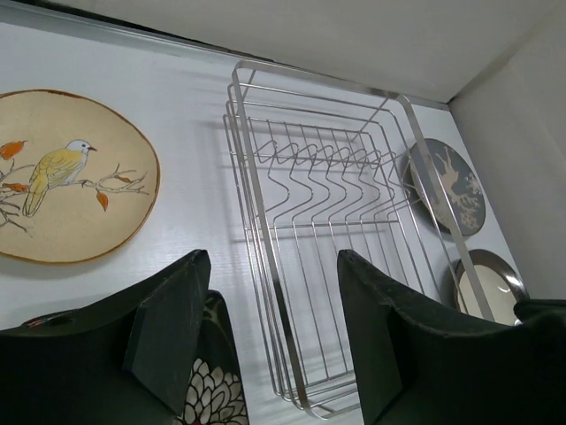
Which is nearest the camera out of the tan plate at column 62, row 177 and the surface at column 538, row 239?
That's the tan plate at column 62, row 177.
Measure the straight-line distance from the tan plate at column 62, row 177 to the surface at column 76, row 125. Report lengths in m.
Somewhere around 0.069 meters.
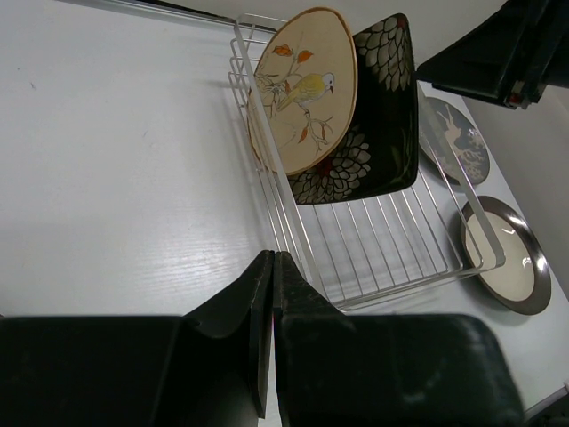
Which is nearest the camera out of the surface at column 221, row 321 and the surface at column 323, row 250?
That's the surface at column 221, row 321.
Measure the straight-line distance from the rack at column 356, row 241 to the surface at column 221, row 321. Report lengths in m.
Somewhere around 0.456 meters.
